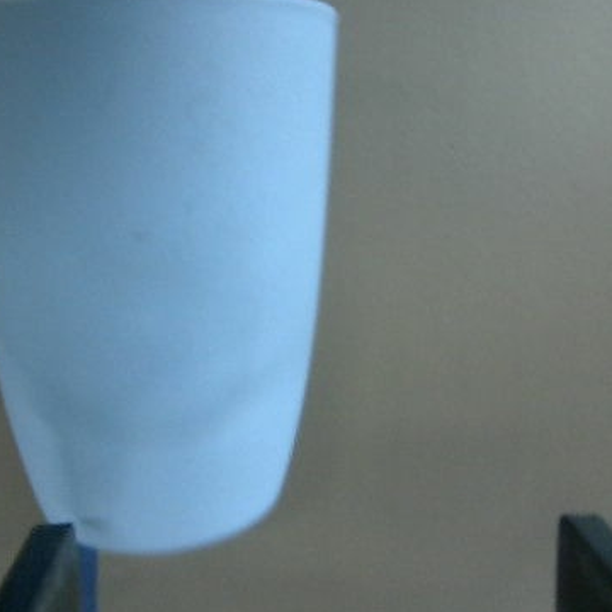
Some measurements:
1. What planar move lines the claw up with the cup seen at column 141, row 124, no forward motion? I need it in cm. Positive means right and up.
-3, 8
